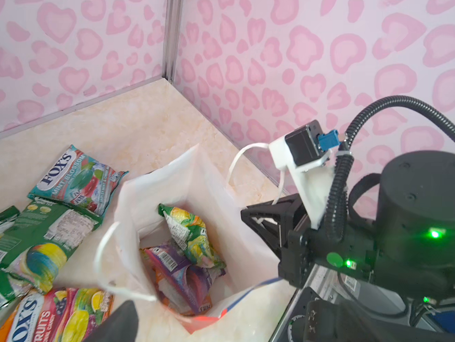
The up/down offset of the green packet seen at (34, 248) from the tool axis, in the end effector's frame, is 17.5 cm down.
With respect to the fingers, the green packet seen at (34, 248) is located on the left.
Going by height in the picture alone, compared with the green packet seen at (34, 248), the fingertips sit lower.
